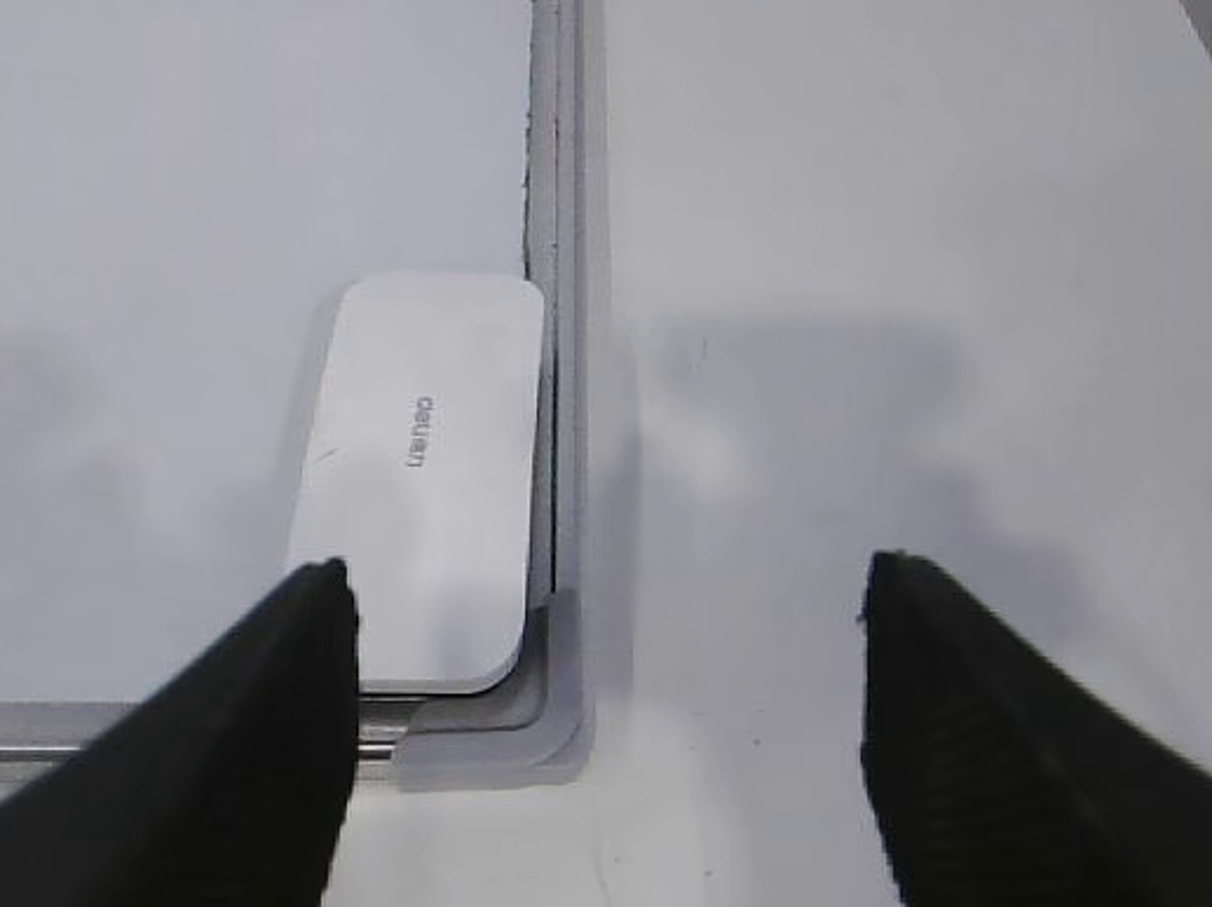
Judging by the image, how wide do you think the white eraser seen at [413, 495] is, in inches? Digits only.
2.4
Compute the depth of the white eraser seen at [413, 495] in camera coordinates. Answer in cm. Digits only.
30.0
